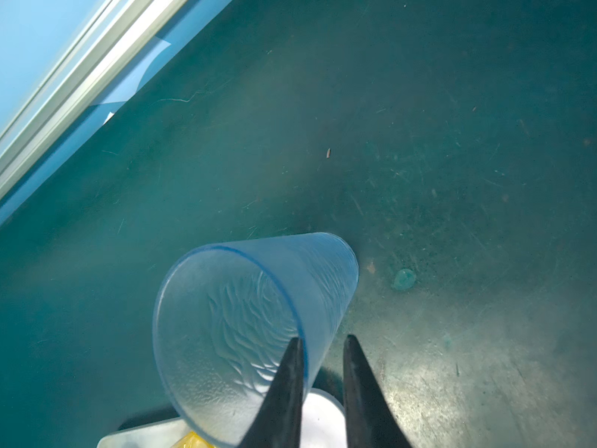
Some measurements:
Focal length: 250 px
* **the surface at <133, 167> distance from the surface at <100, 309> (mm):** 193
* **depth at the surface at <50, 23> (mm):** 240
* **the surface at <133, 167> depth value (mm):** 339
* **the surface at <100, 309> camera range (mm):** 378
* **the surface at <545, 56> observed depth (mm):** 160
* **the surface at <96, 187> distance from the surface at <568, 161> (mm):** 517
